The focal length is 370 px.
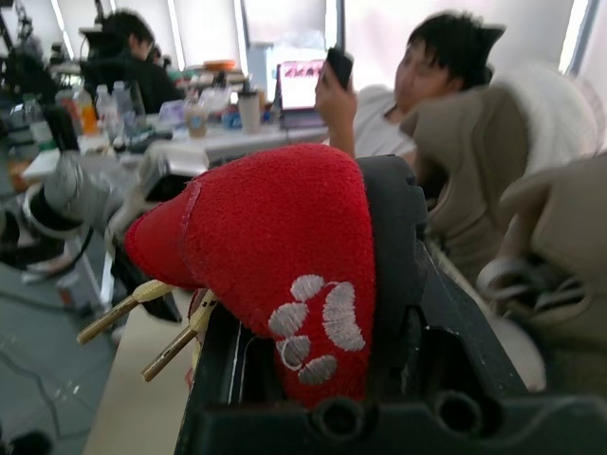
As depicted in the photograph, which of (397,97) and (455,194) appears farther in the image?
(397,97)

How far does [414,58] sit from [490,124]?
0.742m

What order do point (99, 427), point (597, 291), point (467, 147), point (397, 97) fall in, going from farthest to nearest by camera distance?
point (397, 97), point (99, 427), point (467, 147), point (597, 291)

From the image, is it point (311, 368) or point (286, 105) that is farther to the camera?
point (286, 105)

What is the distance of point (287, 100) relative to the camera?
3.979 ft

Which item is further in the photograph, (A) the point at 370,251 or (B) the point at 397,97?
(B) the point at 397,97

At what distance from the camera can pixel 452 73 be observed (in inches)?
33.85

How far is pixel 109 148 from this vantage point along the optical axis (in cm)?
113.6

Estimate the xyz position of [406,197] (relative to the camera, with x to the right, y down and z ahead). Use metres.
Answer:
(0.018, -0.005, 0.064)

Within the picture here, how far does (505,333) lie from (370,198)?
14.5 centimetres

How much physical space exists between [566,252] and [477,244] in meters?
0.119

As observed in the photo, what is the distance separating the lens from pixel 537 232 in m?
0.145

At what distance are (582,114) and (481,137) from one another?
0.056m

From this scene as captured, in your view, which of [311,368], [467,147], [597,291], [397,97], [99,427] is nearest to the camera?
[311,368]

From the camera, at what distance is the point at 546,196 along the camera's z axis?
145mm

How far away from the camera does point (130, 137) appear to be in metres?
1.170

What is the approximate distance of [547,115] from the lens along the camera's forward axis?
0.215 meters

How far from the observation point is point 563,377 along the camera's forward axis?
0.162 meters

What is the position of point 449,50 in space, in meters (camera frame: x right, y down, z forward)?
(0.342, -0.403, 0.847)

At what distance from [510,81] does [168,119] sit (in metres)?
1.259

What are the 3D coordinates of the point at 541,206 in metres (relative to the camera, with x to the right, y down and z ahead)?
(0.099, -0.008, 0.150)

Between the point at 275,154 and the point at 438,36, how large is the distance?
950 mm

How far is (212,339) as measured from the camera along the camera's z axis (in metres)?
0.062
